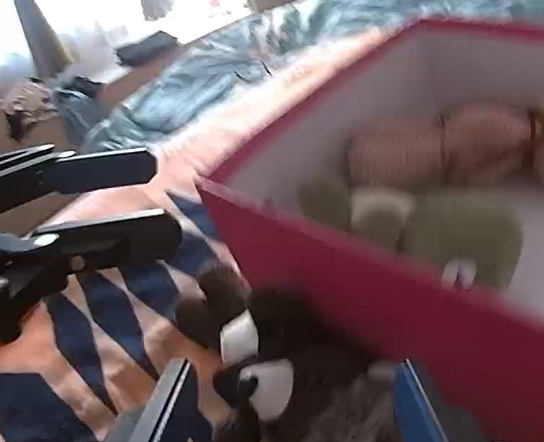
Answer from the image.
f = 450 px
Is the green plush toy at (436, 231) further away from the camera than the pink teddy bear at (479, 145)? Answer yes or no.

no

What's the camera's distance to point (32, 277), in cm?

12.5 cm

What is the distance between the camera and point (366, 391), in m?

0.164 m

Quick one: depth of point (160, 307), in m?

0.300 m

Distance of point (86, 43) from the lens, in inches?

83.0 in

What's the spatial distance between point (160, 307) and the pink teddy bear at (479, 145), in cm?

24.1 cm

